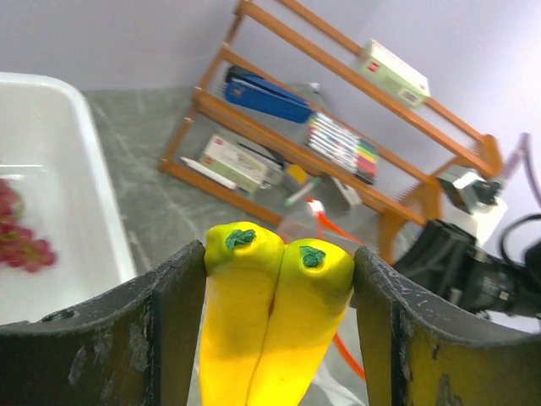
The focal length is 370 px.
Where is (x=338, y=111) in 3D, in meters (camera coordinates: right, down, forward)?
(0.193, -0.258, 1.018)

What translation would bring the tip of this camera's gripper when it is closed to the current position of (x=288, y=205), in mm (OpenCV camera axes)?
(32, -12, 564)

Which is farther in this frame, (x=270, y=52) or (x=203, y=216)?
(x=270, y=52)

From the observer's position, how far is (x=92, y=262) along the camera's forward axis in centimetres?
46.3

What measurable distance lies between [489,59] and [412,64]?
16.9 cm

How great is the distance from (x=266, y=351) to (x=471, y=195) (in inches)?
10.90

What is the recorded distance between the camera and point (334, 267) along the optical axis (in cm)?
12.5

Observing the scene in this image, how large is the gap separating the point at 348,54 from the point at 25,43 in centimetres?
46.5

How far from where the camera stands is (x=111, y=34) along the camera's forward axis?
1.921 feet

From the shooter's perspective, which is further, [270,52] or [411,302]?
[270,52]

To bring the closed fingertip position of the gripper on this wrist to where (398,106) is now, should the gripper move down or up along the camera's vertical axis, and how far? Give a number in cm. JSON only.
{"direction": "up", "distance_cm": 16.3}

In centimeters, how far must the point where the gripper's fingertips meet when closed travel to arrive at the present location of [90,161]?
35.1

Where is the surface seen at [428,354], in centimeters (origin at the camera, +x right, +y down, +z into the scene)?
(2.8, 2.7, 6.1)

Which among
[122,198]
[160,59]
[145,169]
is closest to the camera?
[122,198]

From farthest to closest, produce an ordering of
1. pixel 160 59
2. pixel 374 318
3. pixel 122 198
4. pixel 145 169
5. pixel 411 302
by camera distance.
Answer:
pixel 160 59
pixel 145 169
pixel 122 198
pixel 374 318
pixel 411 302

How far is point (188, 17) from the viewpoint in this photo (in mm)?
630

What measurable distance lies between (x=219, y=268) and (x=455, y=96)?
2.652 ft

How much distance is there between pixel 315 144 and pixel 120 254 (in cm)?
34.9

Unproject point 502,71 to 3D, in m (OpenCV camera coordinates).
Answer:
(0.461, -0.261, 0.688)

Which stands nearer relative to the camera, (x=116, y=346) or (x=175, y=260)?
(x=116, y=346)

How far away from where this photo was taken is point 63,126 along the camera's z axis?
47.6 centimetres

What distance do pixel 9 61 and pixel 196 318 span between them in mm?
596

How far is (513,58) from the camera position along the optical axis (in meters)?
0.67

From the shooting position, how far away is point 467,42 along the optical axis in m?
0.72

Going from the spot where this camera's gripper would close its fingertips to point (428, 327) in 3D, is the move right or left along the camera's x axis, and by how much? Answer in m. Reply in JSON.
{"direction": "right", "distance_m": 0.024}

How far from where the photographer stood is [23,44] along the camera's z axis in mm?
535

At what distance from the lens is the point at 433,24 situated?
76.7 centimetres
